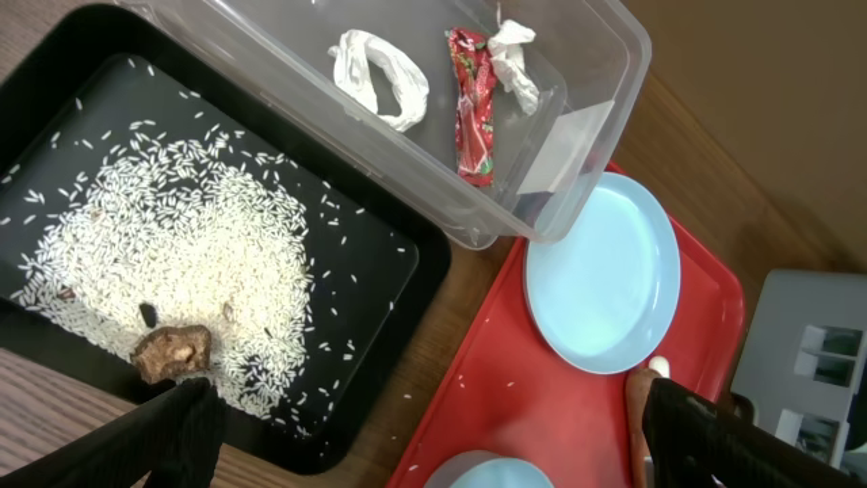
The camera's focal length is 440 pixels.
- Which direction, right or left, would a robot push the black tray at (76, 67) to get it to the red tray at (549, 420)?
A) left B) right
- B
- quick one: in the image, would the black tray at (76, 67) go down or up to get to the red tray at (549, 420)?
A) down B) up
- A
- which direction in depth does the red tray at (549, 420) travel to get to the black tray at (76, 67): farther from the camera or closer to it?
A) closer B) farther
- A
